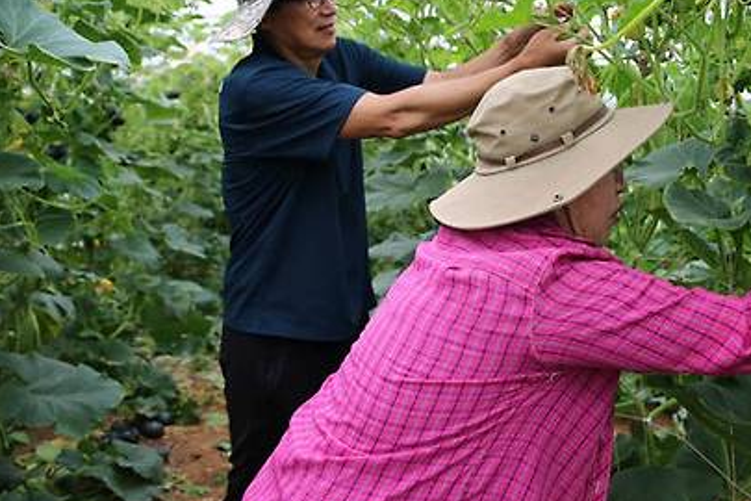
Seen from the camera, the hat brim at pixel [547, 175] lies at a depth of 2.4 m.
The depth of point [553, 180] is 2.4 m.
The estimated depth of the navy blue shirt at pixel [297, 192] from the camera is 3.3 m.
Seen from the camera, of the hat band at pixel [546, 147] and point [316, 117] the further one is point [316, 117].
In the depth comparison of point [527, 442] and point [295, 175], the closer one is point [527, 442].
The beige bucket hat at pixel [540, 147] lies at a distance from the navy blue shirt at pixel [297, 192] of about 1.0 m.
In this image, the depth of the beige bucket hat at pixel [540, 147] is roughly 2.4 m.
